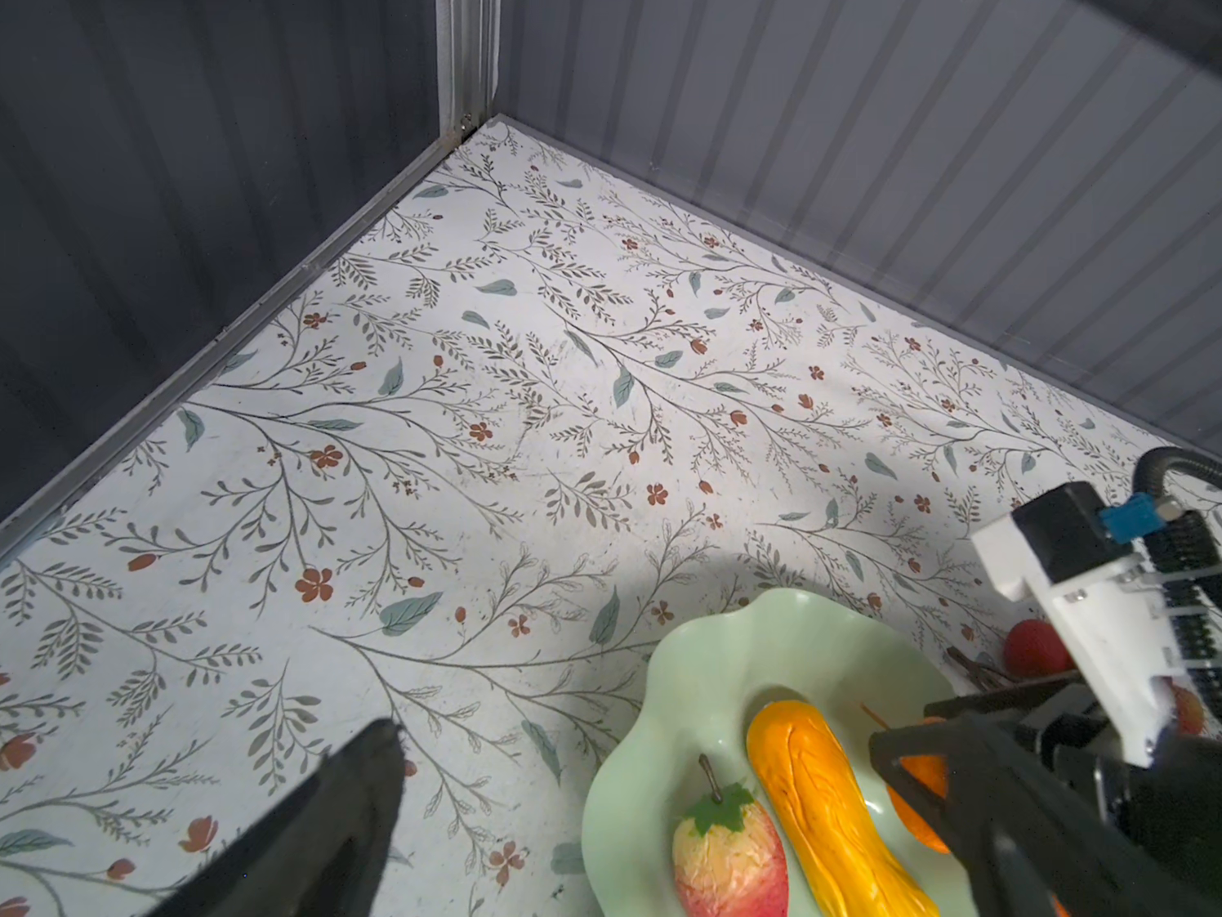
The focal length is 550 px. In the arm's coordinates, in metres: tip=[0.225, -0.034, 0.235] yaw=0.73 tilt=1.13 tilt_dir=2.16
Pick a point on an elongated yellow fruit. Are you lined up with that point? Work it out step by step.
Elongated yellow fruit: at (861, 884)
Where the gripper would land if lowered straight down: (533, 836)
Offset right in the image ~ 0.151 m
Offset up in the image ~ -0.020 m
Image right, in the arm's axes = (cos(yaw), sin(yaw)) = (cos(0.73), sin(0.73)) = (0.745, 0.667)
Image up, in the arm's axes = (-sin(yaw), cos(yaw)) = (-0.667, 0.745)
Move = offset right * image right + offset up * image up = 0.151 * (0.745, 0.667) + (-0.020) * (-0.667, 0.745) = (0.126, 0.086) m
Target = tip + move = (0.225, -0.034) + (0.126, 0.086) = (0.351, 0.052) m
Distance to move = sqrt(0.126**2 + 0.086**2) = 0.153 m
Lined up (within 0.02 m)? 0.153 >= 0.02, so no
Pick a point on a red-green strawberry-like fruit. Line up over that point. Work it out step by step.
Red-green strawberry-like fruit: at (730, 860)
Where the gripper would land if lowered straight down: (533, 836)
Offset right in the image ~ 0.081 m
Offset up in the image ~ -0.011 m
Image right, in the arm's axes = (cos(yaw), sin(yaw)) = (cos(0.73), sin(0.73)) = (0.745, 0.667)
Image up, in the arm's axes = (-sin(yaw), cos(yaw)) = (-0.667, 0.745)
Move = offset right * image right + offset up * image up = 0.081 * (0.745, 0.667) + (-0.011) * (-0.667, 0.745) = (0.068, 0.046) m
Target = tip + move = (0.225, -0.034) + (0.068, 0.046) = (0.293, 0.012) m
Distance to move = sqrt(0.068**2 + 0.046**2) = 0.082 m
Lined up before moving (within 0.02 m)? 0.082 >= 0.02, so no
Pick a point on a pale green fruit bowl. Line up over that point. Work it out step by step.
Pale green fruit bowl: at (796, 646)
Where the gripper would land if lowered straight down: (533, 836)
Offset right in the image ~ 0.136 m
Offset up in the image ~ 0.084 m
Image right, in the arm's axes = (cos(yaw), sin(yaw)) = (cos(0.73), sin(0.73)) = (0.745, 0.667)
Image up, in the arm's axes = (-sin(yaw), cos(yaw)) = (-0.667, 0.745)
Move = offset right * image right + offset up * image up = 0.136 * (0.745, 0.667) + 0.084 * (-0.667, 0.745) = (0.045, 0.153) m
Target = tip + move = (0.225, -0.034) + (0.045, 0.153) = (0.270, 0.119) m
Distance to move = sqrt(0.045**2 + 0.153**2) = 0.159 m
Lined up before moving (within 0.02 m)? 0.159 >= 0.02, so no
